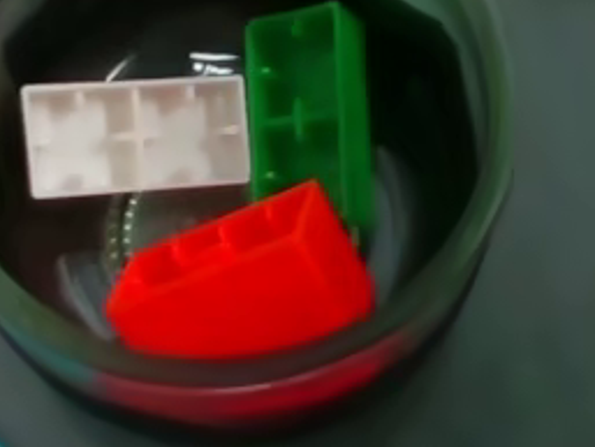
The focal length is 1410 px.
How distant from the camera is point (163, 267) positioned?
0.196 meters

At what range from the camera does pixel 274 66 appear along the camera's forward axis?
0.210 m

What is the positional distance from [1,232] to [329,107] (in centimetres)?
5.0

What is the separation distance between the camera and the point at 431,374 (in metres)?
0.208

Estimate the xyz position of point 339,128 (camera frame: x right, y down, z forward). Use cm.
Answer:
(0.6, -1.4, 20.6)

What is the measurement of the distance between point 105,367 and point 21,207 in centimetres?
4.6

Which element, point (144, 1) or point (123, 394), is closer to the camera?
point (123, 394)

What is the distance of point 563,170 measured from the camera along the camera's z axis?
0.717 ft

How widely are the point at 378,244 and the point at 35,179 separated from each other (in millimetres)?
51

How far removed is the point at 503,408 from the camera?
0.206 meters

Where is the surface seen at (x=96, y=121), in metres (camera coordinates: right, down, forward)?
(-0.029, -0.015, 0.207)

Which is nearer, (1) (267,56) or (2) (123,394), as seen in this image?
(2) (123,394)

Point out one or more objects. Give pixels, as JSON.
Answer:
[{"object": "glass teacup", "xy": [218, 123]}]

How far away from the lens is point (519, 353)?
209 millimetres

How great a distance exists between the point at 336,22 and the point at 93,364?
6.7cm

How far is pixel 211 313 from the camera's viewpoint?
0.192 meters

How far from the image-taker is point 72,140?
206mm
